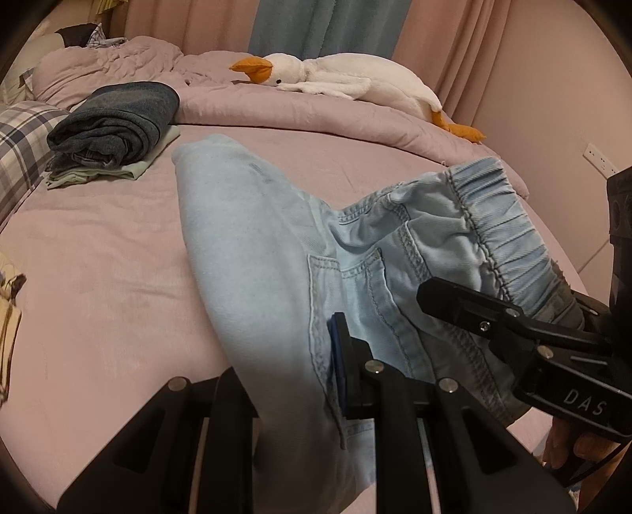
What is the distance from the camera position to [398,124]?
20.36 inches

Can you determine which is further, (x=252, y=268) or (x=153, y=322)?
(x=153, y=322)

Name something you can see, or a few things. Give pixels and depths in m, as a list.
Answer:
- rumpled quilt (316,111): 0.458 m
- white plush goose (348,79): 0.566 m
- elastic waistband (494,222): 0.114 m

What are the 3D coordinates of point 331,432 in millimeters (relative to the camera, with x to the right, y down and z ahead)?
(7, 80, 88)

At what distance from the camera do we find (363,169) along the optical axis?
40.8cm

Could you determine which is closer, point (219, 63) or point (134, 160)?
point (134, 160)

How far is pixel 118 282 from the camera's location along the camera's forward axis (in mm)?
163

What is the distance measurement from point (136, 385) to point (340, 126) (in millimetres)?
560

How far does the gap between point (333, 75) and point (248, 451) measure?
2.672 ft

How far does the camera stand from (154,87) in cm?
29.0

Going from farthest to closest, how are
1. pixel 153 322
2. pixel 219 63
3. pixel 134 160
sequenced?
pixel 219 63 > pixel 134 160 > pixel 153 322

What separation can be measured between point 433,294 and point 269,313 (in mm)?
89

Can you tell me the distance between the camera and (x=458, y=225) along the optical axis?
12.9 centimetres

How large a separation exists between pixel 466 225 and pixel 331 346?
10.6 cm

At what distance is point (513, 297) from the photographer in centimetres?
10.0

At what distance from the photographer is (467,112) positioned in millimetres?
1170

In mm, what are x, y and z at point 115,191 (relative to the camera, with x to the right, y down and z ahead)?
(-279, -91, 237)

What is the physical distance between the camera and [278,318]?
0.102m
